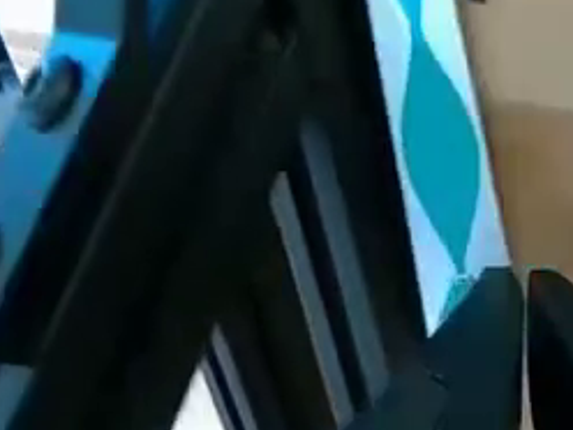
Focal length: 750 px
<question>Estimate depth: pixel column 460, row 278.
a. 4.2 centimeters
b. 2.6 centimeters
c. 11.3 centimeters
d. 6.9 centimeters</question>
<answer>c</answer>
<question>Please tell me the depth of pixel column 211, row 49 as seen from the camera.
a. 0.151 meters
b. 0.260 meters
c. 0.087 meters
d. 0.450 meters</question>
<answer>c</answer>
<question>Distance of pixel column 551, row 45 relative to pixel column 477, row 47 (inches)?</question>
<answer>0.5 inches</answer>
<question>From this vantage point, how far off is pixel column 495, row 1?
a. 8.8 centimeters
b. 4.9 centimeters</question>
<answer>a</answer>
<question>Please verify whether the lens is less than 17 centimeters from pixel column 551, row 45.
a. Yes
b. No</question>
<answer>a</answer>
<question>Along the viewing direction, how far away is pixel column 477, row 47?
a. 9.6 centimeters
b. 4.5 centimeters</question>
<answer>a</answer>
